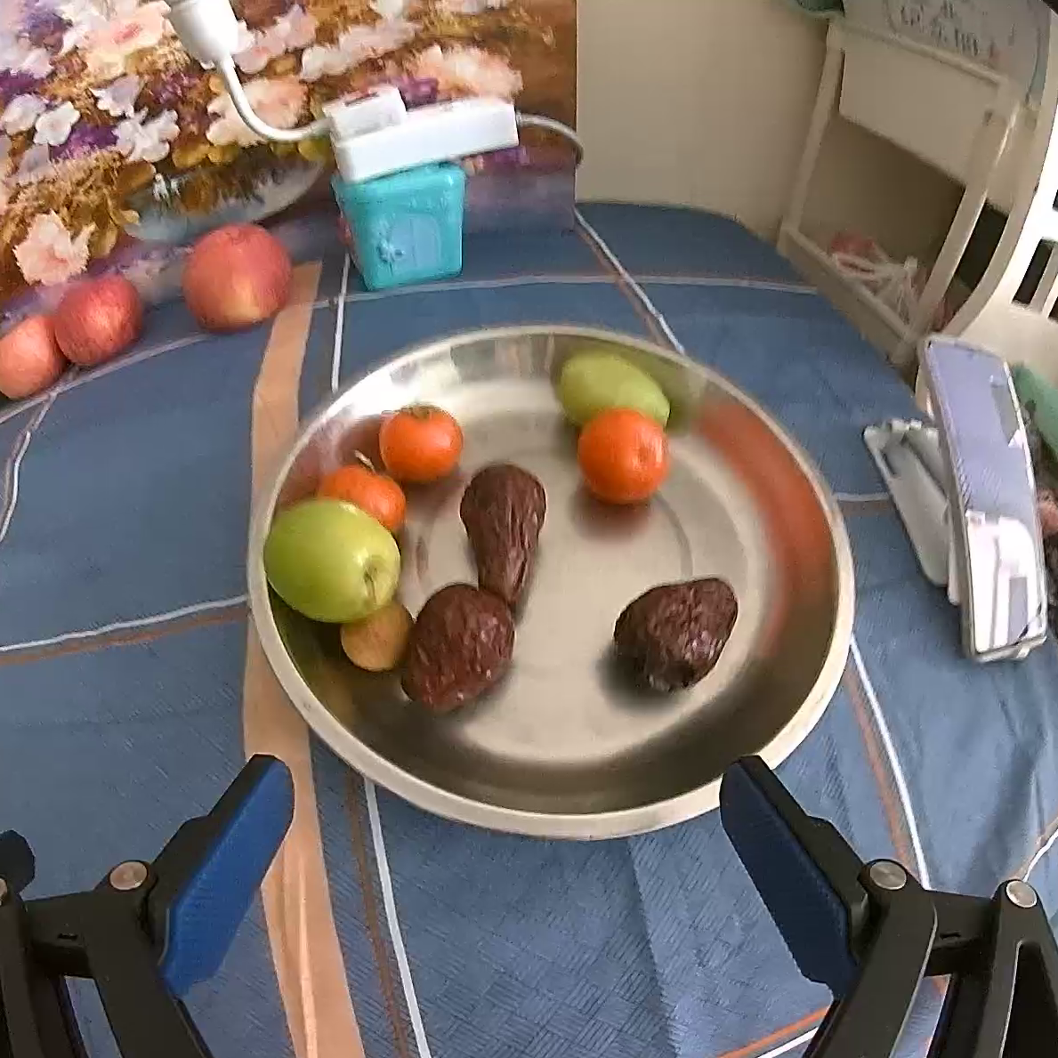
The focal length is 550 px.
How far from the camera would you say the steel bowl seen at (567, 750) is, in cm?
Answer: 17.9 centimeters
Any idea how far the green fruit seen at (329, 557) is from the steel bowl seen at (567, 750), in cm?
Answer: 9.9 centimeters
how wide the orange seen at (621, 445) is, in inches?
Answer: 1.5 inches
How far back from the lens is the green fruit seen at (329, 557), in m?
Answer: 0.155 meters
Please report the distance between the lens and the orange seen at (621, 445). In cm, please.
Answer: 20.5 centimeters
